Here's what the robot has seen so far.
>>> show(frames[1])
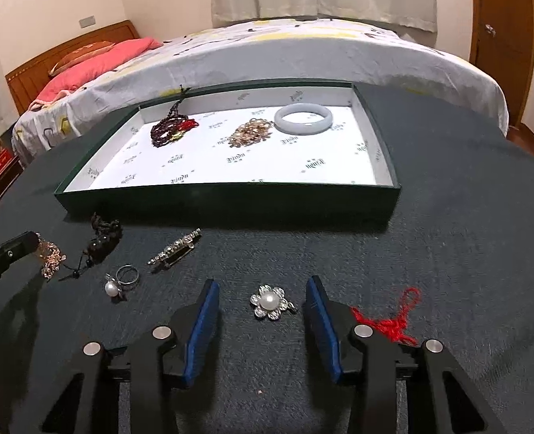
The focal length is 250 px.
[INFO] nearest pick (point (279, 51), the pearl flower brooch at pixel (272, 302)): the pearl flower brooch at pixel (272, 302)
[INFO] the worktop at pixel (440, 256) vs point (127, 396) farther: the worktop at pixel (440, 256)
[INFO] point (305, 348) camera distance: 11.5 cm
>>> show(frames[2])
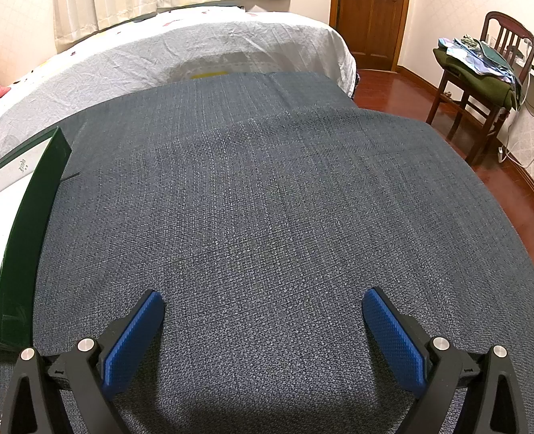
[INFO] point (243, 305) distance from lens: 11.0 cm
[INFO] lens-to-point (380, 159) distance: 17.6 cm
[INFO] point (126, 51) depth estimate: 28.4 cm
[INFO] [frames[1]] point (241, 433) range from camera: 8.5 cm
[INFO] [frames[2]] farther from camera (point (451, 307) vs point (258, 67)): point (258, 67)
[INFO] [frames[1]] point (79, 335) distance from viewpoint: 12.4 cm
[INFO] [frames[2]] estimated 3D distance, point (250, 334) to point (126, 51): 43.1 cm
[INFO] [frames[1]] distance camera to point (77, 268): 16.2 cm
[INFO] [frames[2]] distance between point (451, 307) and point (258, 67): 42.0 cm
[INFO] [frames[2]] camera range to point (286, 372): 9.1 cm
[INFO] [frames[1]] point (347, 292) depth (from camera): 13.3 cm
